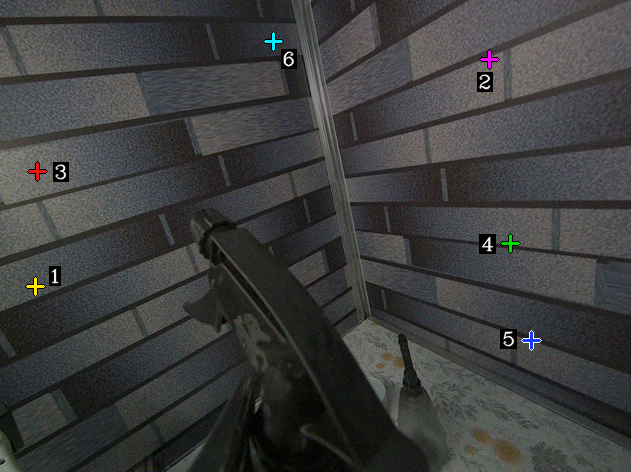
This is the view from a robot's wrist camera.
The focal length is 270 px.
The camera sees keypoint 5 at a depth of 58.9cm.
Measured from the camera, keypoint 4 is 56.0cm away.
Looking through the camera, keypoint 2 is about 48.7cm away.
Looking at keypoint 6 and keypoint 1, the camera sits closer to keypoint 1.
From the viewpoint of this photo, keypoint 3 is 44.3cm away.
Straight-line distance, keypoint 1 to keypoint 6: 74.5cm.
